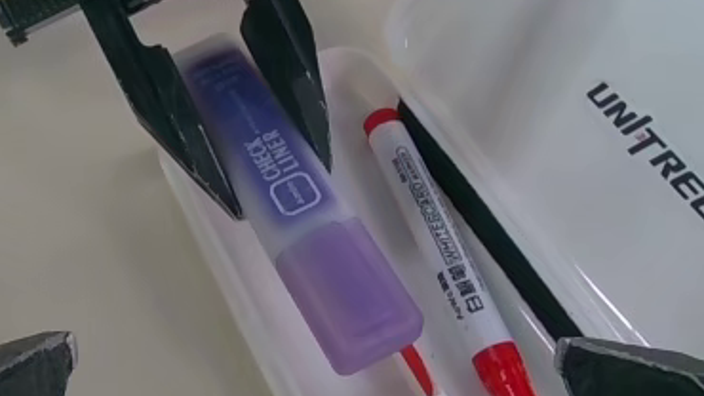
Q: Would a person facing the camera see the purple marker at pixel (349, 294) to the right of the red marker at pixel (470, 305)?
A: yes
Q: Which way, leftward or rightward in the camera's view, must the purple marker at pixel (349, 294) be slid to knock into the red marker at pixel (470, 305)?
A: rightward
